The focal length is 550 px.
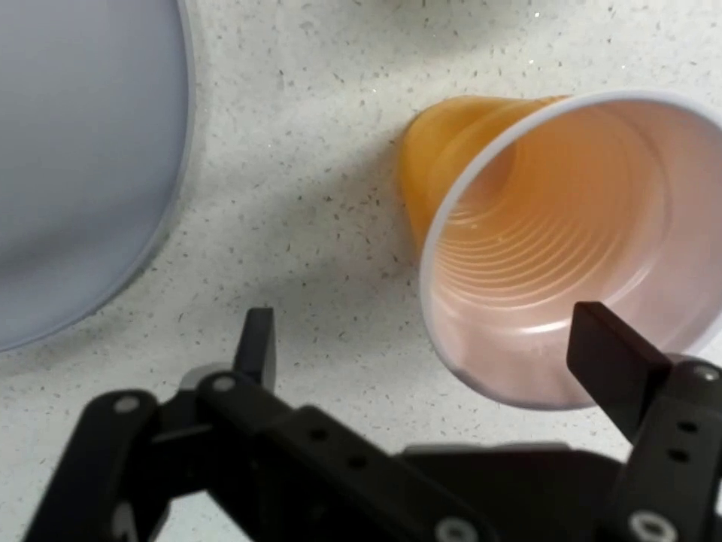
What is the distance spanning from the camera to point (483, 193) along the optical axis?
0.800 ft

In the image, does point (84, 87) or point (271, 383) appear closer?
point (271, 383)

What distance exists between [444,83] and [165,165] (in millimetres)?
126

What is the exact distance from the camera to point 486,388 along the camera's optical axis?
172 millimetres

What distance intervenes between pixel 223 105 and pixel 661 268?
0.578 feet

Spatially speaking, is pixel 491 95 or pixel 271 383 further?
pixel 491 95

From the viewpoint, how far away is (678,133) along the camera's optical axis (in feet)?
0.531

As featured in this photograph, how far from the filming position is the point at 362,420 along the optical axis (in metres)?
0.312

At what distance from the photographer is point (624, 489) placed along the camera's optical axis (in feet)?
0.263

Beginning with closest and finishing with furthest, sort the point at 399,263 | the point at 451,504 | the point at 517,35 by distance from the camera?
the point at 451,504 → the point at 517,35 → the point at 399,263

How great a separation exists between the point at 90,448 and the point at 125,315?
187 millimetres

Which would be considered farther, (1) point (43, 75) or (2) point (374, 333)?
(2) point (374, 333)

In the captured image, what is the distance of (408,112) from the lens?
24.4cm

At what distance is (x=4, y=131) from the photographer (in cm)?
22.1

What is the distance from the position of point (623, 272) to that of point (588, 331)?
5.2 cm

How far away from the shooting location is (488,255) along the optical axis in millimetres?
227

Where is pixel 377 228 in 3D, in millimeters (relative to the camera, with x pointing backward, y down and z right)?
(-264, -20, 8)

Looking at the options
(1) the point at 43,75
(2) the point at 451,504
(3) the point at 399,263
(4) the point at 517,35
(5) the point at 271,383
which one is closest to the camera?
(2) the point at 451,504

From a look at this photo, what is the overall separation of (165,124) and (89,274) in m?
0.080

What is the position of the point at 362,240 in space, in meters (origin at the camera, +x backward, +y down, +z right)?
(-0.266, -0.015, 0.000)

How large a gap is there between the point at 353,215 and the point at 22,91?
0.149 m

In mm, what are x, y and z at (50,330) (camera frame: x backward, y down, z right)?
(-256, 29, -150)

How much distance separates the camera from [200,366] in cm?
28.3
